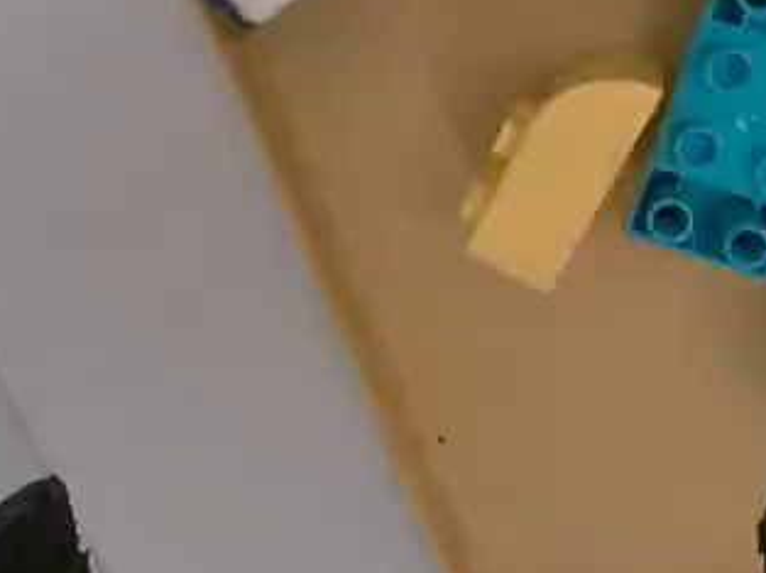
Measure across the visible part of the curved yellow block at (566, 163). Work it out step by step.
Real span ≈ 2.6 cm
Opposite edges: (501, 125), (609, 188)
Span in the image = sqrt((609 - 501)^2 + (188 - 125)^2) = 125 px
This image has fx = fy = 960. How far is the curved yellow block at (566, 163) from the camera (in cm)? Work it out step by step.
Distance = focal length * real span / span in the image = 960 * 2.6 / 125 = 20.0 cm
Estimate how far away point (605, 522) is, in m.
0.252
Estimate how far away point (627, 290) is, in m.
0.229
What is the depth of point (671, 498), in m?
0.244
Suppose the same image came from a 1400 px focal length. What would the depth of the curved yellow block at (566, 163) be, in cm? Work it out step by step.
Distance = focal length * real span / span in the image = 1400 * 2.6 / 125 = 29.1 cm
